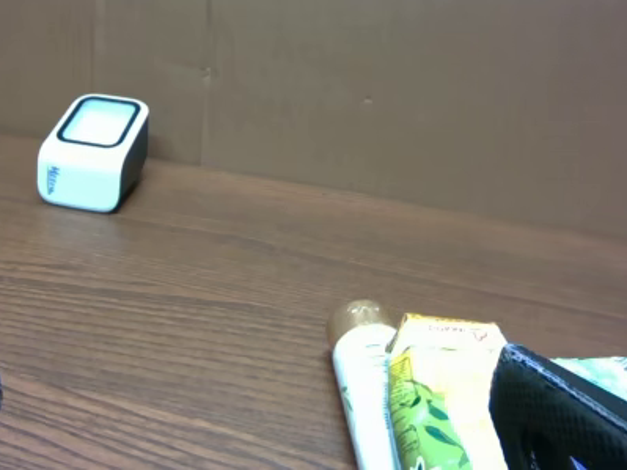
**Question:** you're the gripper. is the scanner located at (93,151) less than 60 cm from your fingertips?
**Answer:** Yes.

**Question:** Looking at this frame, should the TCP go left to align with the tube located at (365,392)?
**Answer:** No.

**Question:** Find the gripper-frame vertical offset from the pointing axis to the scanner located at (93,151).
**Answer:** Move the gripper 4.3 in down.

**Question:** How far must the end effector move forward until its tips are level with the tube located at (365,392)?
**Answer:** The tube located at (365,392): 5.7 in.

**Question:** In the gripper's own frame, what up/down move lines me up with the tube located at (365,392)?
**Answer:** Shift 6.2 in down.

